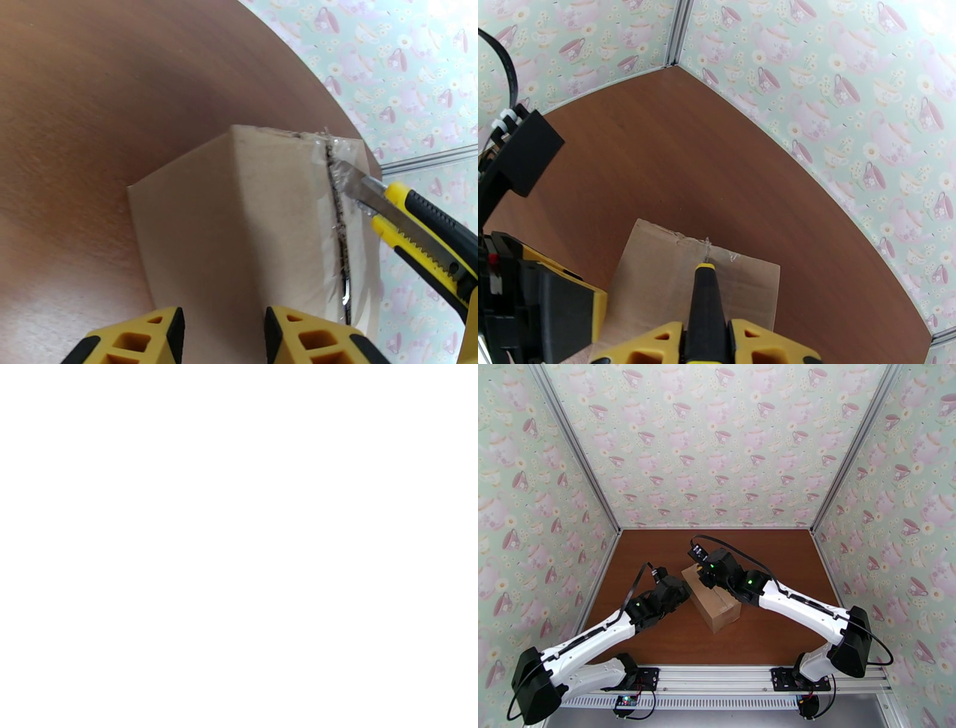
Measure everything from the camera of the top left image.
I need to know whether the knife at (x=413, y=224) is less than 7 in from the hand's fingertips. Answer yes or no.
Yes.
